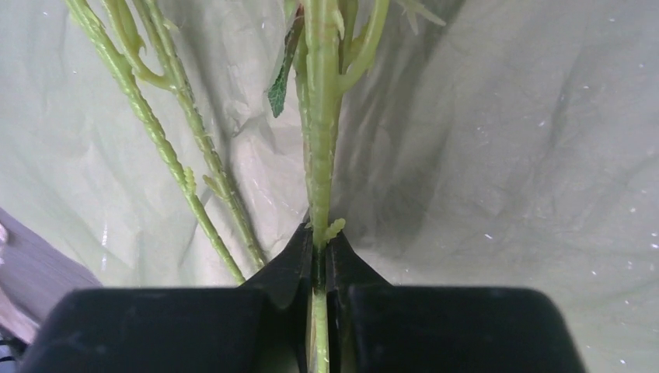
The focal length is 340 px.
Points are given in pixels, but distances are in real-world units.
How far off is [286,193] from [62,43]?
4.99 inches

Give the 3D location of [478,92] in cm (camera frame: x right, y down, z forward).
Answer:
(4.7, -3.0, 10.2)

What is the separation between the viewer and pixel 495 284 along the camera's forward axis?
0.426ft

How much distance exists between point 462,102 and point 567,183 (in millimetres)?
41

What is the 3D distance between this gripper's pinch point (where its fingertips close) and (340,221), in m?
0.023

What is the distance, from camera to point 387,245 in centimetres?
14.0

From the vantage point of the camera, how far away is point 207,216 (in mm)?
171

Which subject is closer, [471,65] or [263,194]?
[471,65]

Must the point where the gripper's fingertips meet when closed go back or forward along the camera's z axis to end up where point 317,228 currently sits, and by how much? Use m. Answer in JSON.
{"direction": "back", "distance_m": 0.030}

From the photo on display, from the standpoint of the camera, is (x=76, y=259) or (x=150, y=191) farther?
(x=76, y=259)

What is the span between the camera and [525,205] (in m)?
0.112

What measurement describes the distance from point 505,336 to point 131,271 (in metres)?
0.252

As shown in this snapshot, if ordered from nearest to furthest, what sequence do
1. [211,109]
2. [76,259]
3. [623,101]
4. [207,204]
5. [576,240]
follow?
[623,101] → [576,240] → [211,109] → [207,204] → [76,259]

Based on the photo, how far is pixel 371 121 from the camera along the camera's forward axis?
118mm

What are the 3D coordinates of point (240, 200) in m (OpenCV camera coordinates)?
(-0.039, 0.005, 0.156)

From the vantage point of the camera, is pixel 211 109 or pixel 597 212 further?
pixel 211 109

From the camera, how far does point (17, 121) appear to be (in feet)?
0.643

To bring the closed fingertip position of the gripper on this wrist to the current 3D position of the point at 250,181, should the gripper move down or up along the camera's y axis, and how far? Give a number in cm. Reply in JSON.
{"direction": "up", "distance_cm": 2.2}

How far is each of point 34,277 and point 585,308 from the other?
39.8cm

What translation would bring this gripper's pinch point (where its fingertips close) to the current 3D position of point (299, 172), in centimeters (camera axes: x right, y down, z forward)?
(-0.7, -2.6, -1.3)

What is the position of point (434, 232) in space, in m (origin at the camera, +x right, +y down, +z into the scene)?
(0.042, 0.016, 0.129)

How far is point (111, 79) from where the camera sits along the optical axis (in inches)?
6.05

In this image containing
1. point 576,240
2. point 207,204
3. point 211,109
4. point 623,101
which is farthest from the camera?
point 207,204

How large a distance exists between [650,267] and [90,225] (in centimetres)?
28.4

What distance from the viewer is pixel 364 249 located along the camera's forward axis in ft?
0.477

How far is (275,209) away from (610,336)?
0.139m

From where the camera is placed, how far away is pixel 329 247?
4.41 inches
